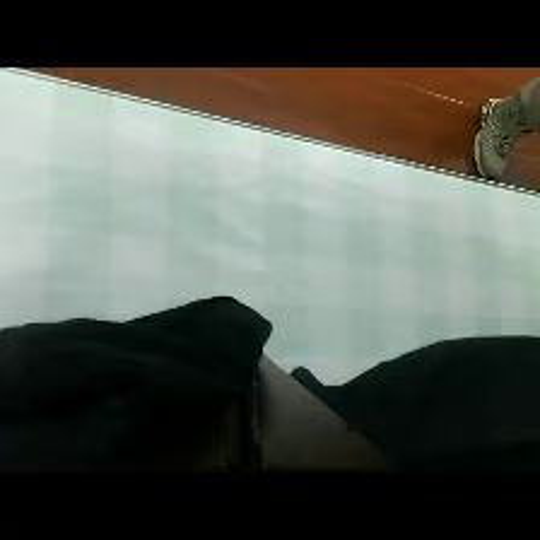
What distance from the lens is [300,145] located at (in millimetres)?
477

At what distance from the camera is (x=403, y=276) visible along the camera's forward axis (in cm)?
50.9

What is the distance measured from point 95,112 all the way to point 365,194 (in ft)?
0.773

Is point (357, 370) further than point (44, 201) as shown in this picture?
Yes

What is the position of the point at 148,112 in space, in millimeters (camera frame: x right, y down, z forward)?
(-74, -120, 415)

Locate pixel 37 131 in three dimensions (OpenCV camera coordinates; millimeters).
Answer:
(-138, -96, 374)

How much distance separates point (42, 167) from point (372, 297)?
27.6 cm

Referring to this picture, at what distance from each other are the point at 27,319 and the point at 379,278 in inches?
11.22

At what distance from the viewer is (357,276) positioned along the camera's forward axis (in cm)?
48.3

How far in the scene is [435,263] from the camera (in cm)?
53.1

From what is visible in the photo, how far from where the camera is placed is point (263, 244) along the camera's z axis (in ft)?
1.453

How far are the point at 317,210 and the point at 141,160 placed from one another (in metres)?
0.150

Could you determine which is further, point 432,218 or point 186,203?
point 432,218

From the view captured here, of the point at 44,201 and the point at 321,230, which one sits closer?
the point at 44,201

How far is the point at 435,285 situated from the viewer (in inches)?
20.68

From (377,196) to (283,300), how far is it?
0.142m

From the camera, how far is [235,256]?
429 millimetres

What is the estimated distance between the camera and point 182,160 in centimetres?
42.1

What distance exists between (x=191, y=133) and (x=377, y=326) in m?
0.216

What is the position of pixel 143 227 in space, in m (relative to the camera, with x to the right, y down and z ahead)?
(-0.074, -0.035, 0.397)

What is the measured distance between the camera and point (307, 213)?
0.469 metres
